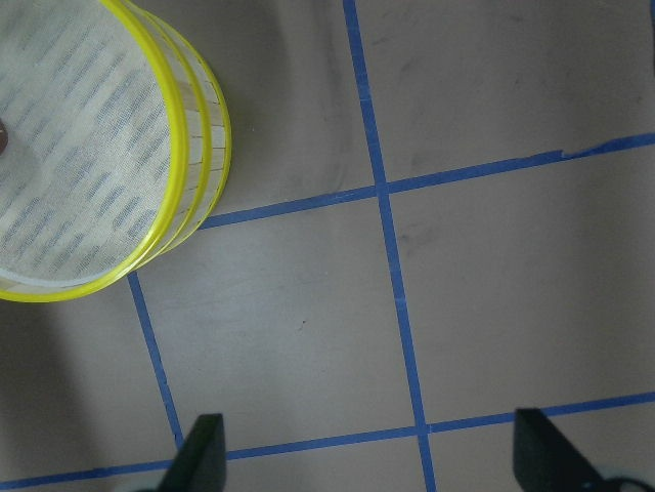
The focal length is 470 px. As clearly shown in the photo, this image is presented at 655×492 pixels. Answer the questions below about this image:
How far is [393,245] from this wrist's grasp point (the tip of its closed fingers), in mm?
276

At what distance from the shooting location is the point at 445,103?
39.6 cm

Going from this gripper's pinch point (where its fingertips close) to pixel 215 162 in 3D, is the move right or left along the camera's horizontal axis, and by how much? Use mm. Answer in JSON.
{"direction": "left", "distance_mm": 104}

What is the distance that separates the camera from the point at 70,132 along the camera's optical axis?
13.08 inches

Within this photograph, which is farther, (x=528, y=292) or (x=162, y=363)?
(x=162, y=363)

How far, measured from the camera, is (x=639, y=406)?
0.446 meters

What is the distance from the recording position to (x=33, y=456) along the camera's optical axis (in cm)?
50.1

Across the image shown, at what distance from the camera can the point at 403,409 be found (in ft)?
1.514

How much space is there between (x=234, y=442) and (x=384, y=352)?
0.596 feet

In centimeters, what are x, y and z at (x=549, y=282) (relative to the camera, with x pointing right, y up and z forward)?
(19.4, -3.5, 42.5)

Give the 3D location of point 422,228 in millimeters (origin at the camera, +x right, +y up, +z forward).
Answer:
(79, 13, 421)

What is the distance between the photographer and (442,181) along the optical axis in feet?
1.348

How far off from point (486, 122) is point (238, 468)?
41.4 centimetres

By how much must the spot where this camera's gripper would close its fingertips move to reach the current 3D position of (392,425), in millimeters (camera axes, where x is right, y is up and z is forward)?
(47, -120, 306)

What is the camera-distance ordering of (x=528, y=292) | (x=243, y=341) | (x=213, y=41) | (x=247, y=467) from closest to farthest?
(x=213, y=41), (x=528, y=292), (x=243, y=341), (x=247, y=467)

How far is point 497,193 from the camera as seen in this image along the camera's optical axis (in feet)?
1.345

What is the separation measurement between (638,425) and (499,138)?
30.8cm

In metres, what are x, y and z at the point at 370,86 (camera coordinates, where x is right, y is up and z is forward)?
(0.031, 0.131, 0.396)

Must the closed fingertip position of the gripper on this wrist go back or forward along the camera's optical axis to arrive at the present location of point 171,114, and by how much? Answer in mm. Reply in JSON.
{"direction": "forward", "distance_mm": 130}

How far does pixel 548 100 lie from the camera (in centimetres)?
39.1

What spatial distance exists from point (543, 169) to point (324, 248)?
201mm

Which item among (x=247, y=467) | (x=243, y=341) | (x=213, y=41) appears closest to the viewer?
(x=213, y=41)

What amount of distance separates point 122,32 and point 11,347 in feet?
1.134

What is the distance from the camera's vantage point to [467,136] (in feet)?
1.315

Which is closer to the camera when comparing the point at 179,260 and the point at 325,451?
the point at 179,260

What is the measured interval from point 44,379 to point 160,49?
369 millimetres

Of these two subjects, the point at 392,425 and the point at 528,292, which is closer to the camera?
the point at 528,292
